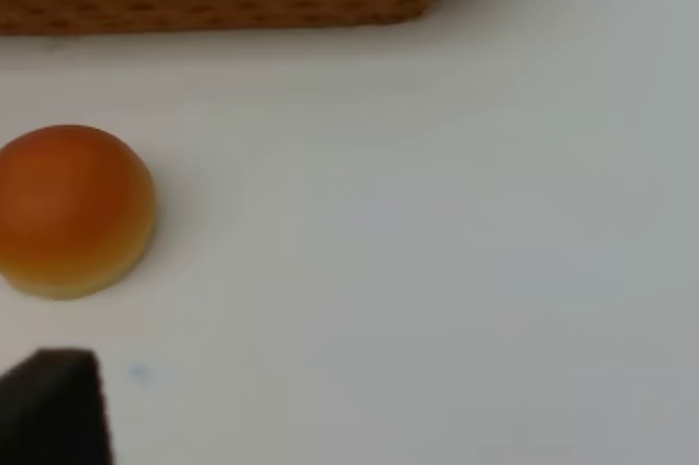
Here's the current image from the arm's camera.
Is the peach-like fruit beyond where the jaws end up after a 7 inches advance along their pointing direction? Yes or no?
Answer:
yes
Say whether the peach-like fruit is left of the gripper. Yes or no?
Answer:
yes
